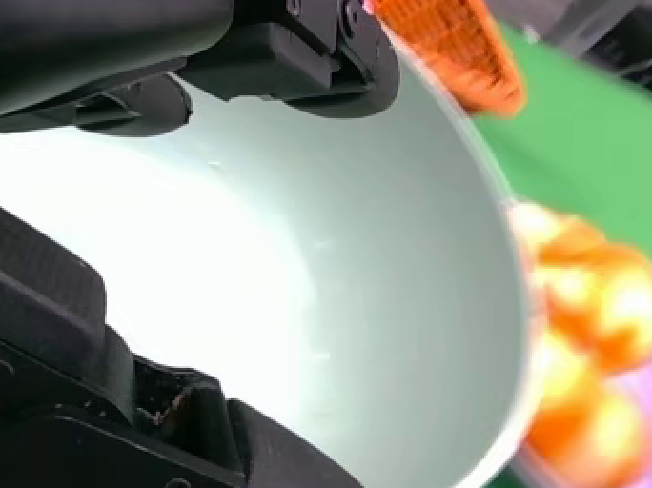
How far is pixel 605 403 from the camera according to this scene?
0.320 m

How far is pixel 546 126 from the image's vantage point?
58.8 centimetres

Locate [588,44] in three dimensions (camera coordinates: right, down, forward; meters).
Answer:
(0.478, -0.366, 1.423)

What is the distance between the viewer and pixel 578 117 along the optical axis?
2.094 feet

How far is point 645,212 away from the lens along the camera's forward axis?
1.977ft

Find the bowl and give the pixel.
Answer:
[258,281]

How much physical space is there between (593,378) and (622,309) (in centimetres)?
4.5

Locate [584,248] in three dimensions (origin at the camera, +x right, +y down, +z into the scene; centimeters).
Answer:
(12.6, 0.2, 38.2)

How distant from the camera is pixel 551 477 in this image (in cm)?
31.8

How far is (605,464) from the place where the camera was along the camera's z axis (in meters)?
0.321

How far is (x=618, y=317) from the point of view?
0.352 metres

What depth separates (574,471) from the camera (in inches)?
12.57
